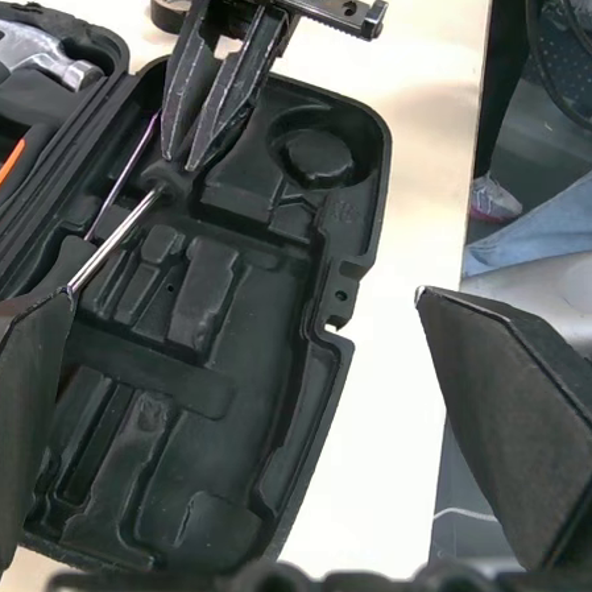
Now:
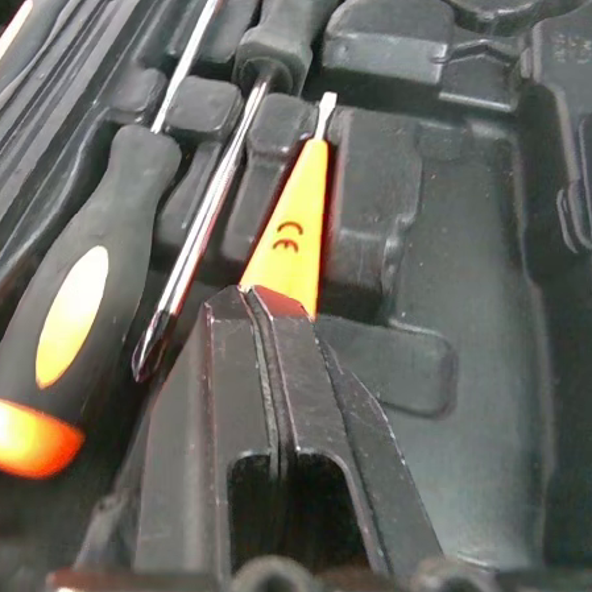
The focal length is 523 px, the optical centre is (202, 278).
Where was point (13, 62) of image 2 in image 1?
[10, 184]
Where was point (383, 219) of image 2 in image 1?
[200, 310]
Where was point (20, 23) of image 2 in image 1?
[16, 156]
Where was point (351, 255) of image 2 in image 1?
[181, 327]
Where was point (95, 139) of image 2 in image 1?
[53, 239]
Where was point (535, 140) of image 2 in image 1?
[314, 265]
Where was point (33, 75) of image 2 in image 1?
[19, 198]
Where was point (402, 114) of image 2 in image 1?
[247, 235]
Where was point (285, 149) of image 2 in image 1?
[159, 260]
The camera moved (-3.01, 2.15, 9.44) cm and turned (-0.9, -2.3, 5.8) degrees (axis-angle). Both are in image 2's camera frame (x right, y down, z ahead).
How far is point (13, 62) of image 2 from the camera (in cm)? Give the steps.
Match in image 1: (10, 184)
Lens distortion: small
Without the rotation = (10, 184) rotated by (0.9, 2.3, -5.8) degrees = (24, 196)
Shift in y = 196 - 62 = 134 px
Pixels from centre = 196 - 278 = -82 px
Depth = (focal length * move down - pixels from centre * move ahead) / shift = (523 * 2.15 - (-82) * 9.44) / 134 = (1124.45 - (-774.08)) / 134 = 1898.53 / 134 = 14.2 cm
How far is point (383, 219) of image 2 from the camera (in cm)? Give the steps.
Match in image 1: (200, 310)
Lens distortion: small
Without the rotation = (200, 310) rotated by (0.9, 2.3, -5.8) degrees = (224, 301)
Shift in x = 224 - 383 = -159 px
Pixels from centre = 224 - 202 = 22 px
Depth = (focal length * move right - pixels from centre * move ahead) / shift = (523 * (-3.01) - 22 * 9.44) / (-159) = (-1574.23 - 207.68) / (-159) = -1781.91 / (-159) = 11.2 cm
